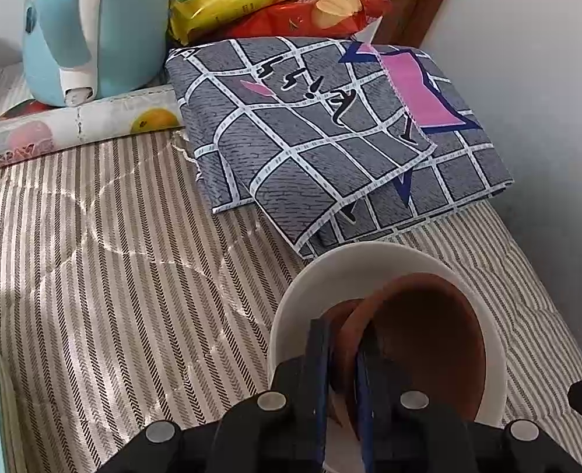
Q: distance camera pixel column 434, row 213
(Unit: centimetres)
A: 28.1 centimetres
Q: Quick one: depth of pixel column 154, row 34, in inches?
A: 10.1 inches
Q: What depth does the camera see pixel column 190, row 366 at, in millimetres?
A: 178 millimetres
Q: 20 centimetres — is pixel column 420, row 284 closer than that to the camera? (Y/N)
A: Y
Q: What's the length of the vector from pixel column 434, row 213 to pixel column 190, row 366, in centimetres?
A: 22.0 centimetres
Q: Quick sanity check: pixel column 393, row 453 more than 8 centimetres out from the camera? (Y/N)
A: N
